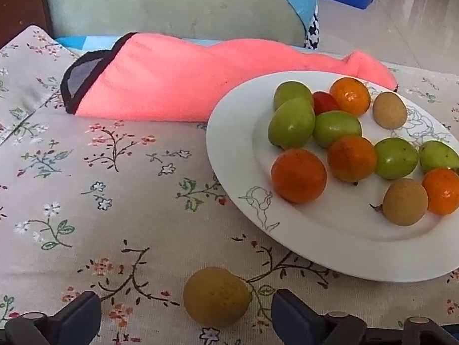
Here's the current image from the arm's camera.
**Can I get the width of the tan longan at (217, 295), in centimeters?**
About 3.0 cm across.

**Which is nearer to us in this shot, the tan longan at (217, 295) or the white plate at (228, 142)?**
The tan longan is nearer.

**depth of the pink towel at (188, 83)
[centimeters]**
Around 27.5 cm.

